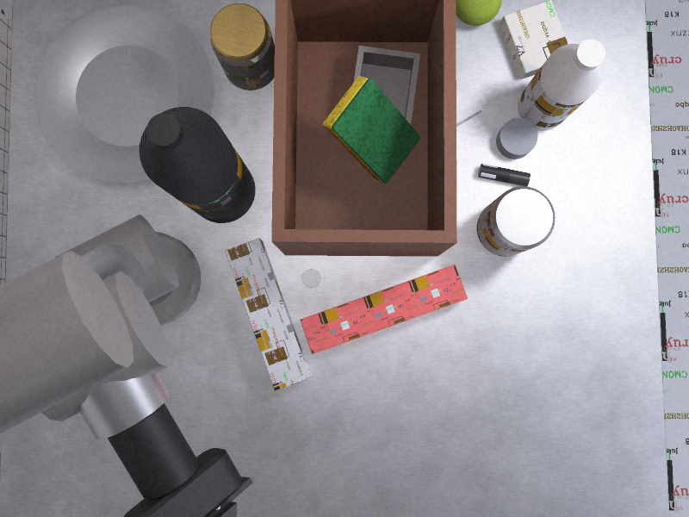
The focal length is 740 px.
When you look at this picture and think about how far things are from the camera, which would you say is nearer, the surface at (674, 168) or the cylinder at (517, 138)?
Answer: cylinder at (517, 138)
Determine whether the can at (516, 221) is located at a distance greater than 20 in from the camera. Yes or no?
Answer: yes
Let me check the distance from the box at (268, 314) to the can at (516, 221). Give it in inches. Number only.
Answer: 12.7
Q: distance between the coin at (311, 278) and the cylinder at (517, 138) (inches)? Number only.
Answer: 12.7
